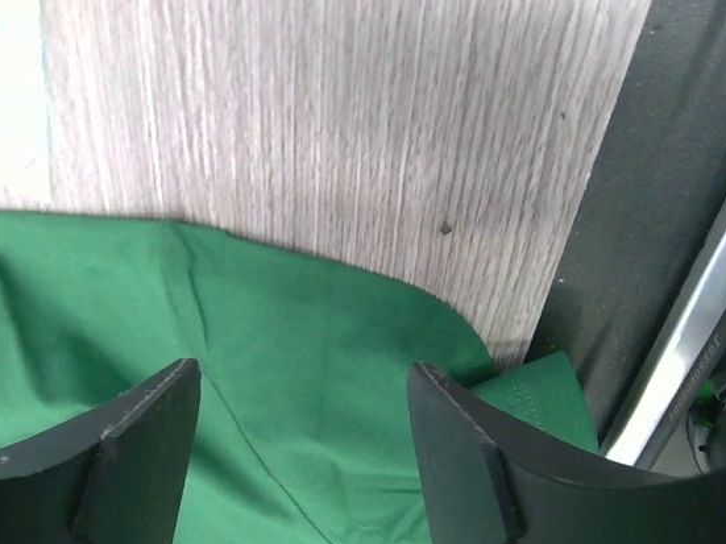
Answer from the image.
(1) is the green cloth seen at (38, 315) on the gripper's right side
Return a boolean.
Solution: false
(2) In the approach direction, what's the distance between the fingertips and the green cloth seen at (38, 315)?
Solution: 8.6 centimeters
